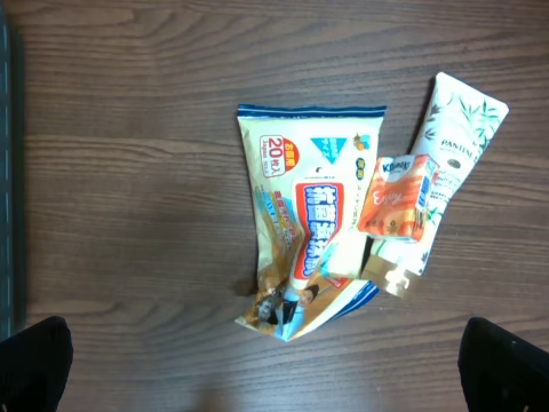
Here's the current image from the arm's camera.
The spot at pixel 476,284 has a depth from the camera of 15.1 inches.
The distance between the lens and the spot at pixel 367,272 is 13.9 inches.
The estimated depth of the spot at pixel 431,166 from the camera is 13.3 inches.
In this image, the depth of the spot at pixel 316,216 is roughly 12.5 inches.
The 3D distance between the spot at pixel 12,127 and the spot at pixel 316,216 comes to 11.0 inches.
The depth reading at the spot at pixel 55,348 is 3.4 inches.
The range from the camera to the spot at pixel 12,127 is 12.5 inches.
